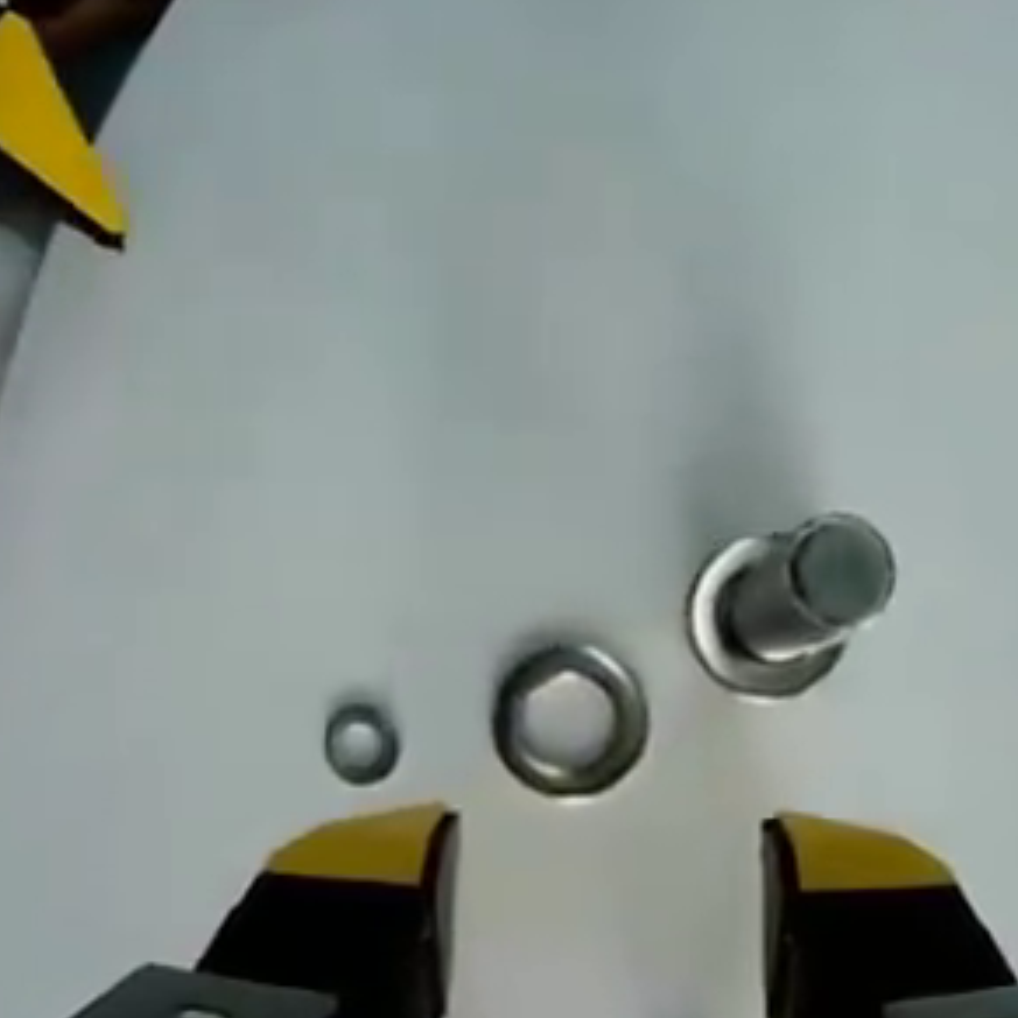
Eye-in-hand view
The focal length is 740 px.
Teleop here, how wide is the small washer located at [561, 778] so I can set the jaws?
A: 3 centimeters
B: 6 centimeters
A
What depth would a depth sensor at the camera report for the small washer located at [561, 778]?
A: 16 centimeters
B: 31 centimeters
A
